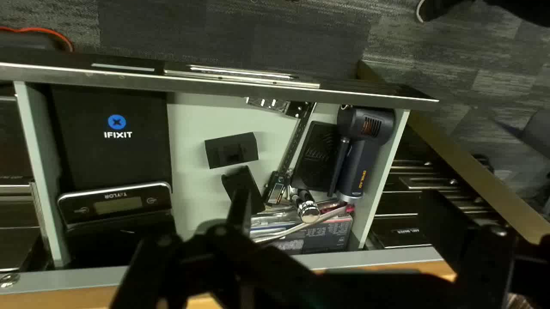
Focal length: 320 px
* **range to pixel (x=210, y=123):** 0.474m
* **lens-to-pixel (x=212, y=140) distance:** 0.483m
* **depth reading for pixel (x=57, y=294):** 0.410m
